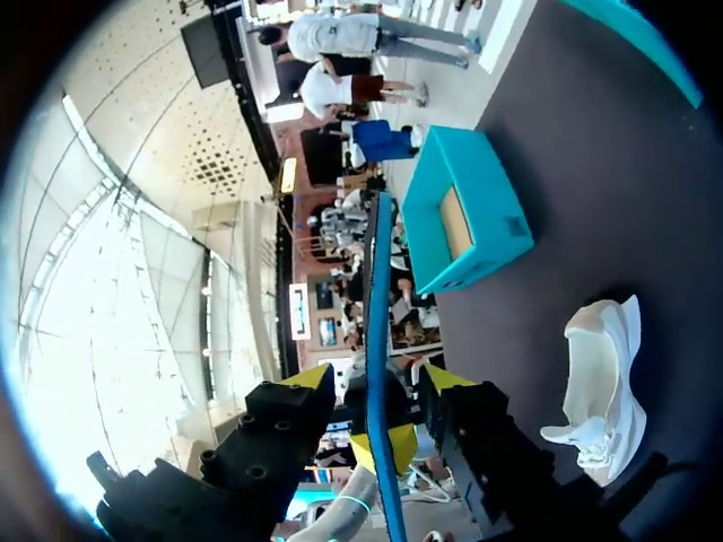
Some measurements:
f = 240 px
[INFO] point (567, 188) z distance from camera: 0.27 m.
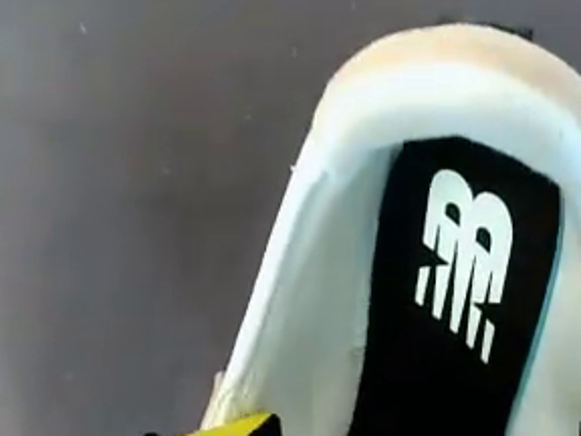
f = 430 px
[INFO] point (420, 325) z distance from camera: 0.13 m.
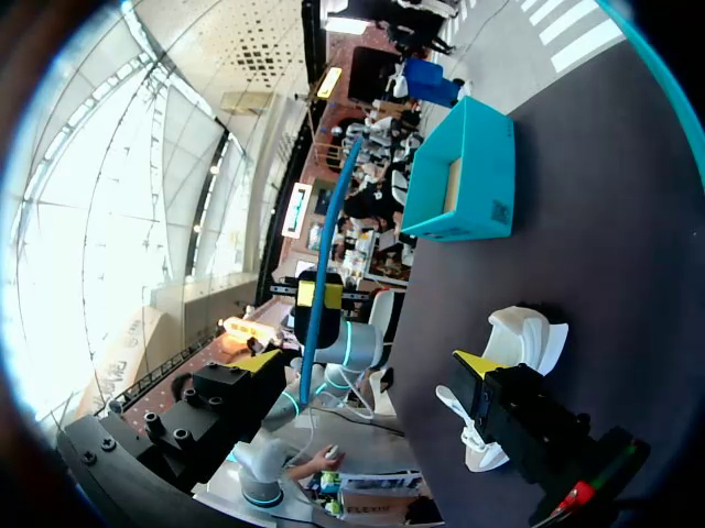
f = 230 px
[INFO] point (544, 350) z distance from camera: 0.23 m.
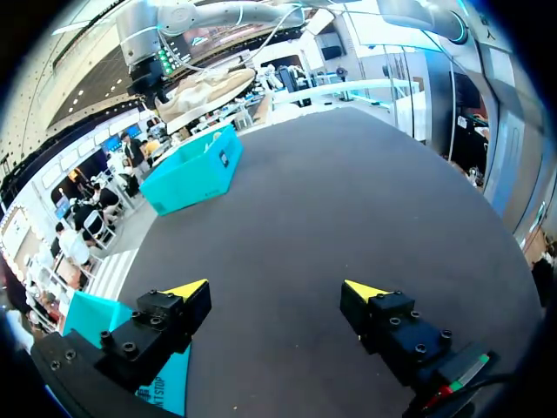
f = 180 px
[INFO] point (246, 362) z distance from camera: 0.18 m.
